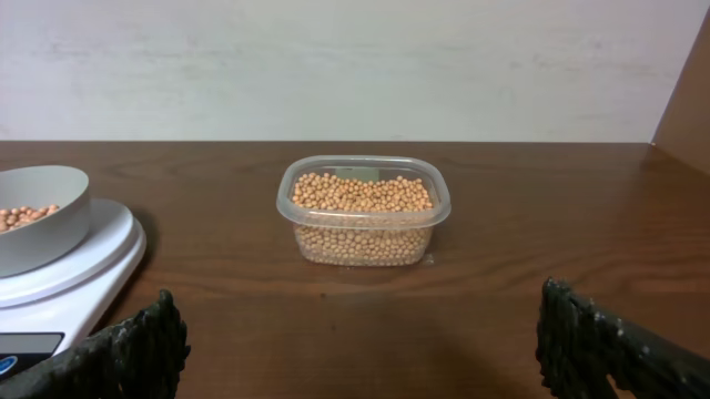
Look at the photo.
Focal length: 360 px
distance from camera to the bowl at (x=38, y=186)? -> ~34.3 cm.
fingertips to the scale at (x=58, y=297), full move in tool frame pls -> 23.6 cm left, 12.0 cm down, 15.3 cm forward.
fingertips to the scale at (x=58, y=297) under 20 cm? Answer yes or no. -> No.
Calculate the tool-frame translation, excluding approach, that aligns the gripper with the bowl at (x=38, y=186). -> 30.3 cm left, 6.2 cm down.
